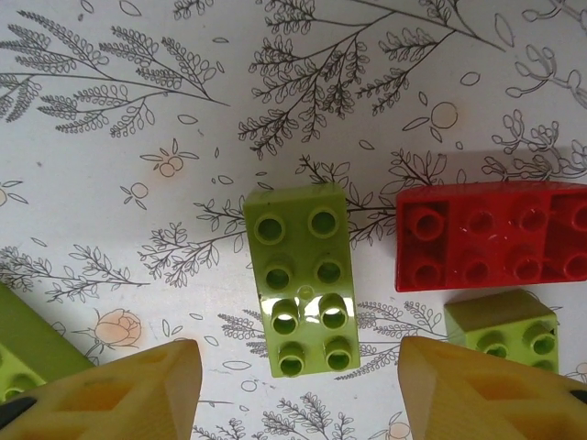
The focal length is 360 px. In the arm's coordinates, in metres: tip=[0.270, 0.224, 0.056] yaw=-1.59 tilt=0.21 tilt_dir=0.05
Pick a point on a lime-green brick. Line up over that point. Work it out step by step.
Lime-green brick: pixel (302, 280)
Going straight down, the gripper lands at: (300, 311)
Offset right in the picture ≈ 0.001 m
Offset up in the picture ≈ 0.011 m
Picture right, in the arm's axes = (cos(yaw), sin(yaw)) = (cos(-1.59), sin(-1.59)) = (-0.019, -1.000)
Picture up, in the arm's axes = (-sin(yaw), cos(yaw)) = (1.000, -0.019)
Move = offset right · picture right + offset up · picture up = 0.001 · (-0.019, -1.000) + 0.011 · (1.000, -0.019) = (0.011, -0.001) m
New position = tip + move = (0.270, 0.224) + (0.011, -0.001) = (0.281, 0.223) m
Length of the move = √(0.011² + (-0.001)²) = 0.011 m
Lined up before moving (within 0.02 m)? 0.011 < 0.02, so yes
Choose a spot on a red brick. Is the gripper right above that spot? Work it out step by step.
Red brick: pixel (491, 236)
Going straight down, the gripper lands at: (300, 311)
Offset right in the picture ≈ 0.060 m
Offset up in the picture ≈ 0.024 m
Picture right, in the arm's axes = (cos(yaw), sin(yaw)) = (cos(-1.59), sin(-1.59)) = (-0.019, -1.000)
Picture up, in the arm's axes = (-sin(yaw), cos(yaw)) = (1.000, -0.019)
Move = offset right · picture right + offset up · picture up = 0.060 · (-0.019, -1.000) + 0.024 · (1.000, -0.019) = (0.023, -0.060) m
New position = tip + move = (0.270, 0.224) + (0.023, -0.060) = (0.293, 0.164) m
Length of the move = √(0.023² + (-0.060)²) = 0.064 m
Lined up (within 0.02 m)? 0.064 ≥ 0.02, so no
